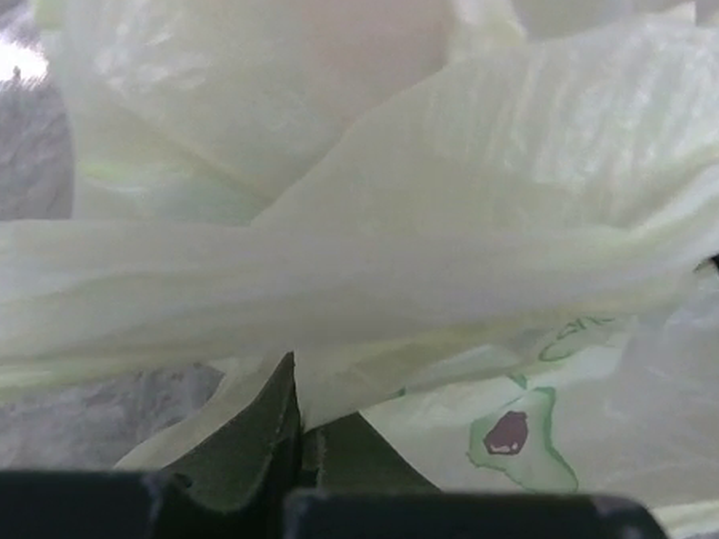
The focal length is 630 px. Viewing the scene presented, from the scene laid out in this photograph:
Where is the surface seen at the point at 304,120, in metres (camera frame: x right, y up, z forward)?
(-0.019, 0.049, 0.210)

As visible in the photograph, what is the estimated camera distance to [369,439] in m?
0.093

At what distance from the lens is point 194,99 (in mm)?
204

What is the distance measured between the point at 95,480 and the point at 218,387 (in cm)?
20.7

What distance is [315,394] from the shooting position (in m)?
0.115

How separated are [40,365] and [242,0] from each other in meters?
0.138

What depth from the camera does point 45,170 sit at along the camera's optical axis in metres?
0.204

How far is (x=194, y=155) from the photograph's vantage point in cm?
20.5

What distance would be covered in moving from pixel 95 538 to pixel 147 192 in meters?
0.186

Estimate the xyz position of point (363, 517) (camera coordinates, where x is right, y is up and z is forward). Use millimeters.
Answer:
(0, -13, 32)

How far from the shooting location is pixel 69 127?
0.670 feet

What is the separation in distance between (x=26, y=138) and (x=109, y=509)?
201mm

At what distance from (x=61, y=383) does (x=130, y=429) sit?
0.031 m

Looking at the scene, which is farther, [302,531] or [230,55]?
[230,55]

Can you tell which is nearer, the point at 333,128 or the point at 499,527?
the point at 499,527

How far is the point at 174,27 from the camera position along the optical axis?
19.9cm

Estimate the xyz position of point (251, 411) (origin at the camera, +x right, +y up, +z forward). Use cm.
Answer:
(-1.8, -2.4, 10.4)

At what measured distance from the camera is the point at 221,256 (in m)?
0.193

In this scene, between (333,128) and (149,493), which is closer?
(149,493)

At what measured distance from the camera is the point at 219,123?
20.6 cm
